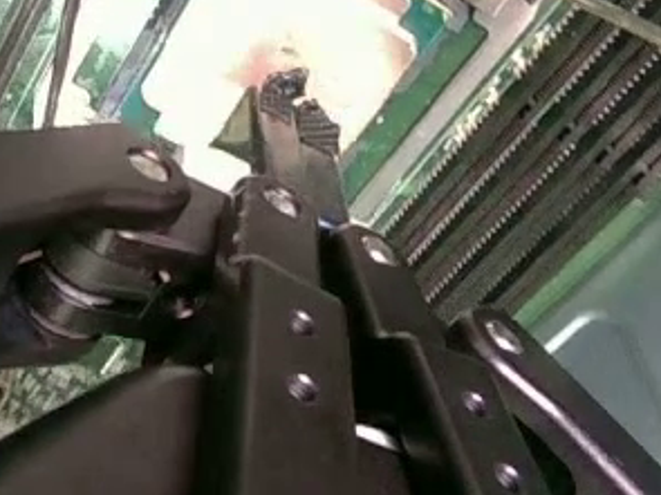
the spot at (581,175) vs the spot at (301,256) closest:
the spot at (301,256)
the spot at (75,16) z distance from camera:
16.5cm
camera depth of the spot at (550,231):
20.3cm
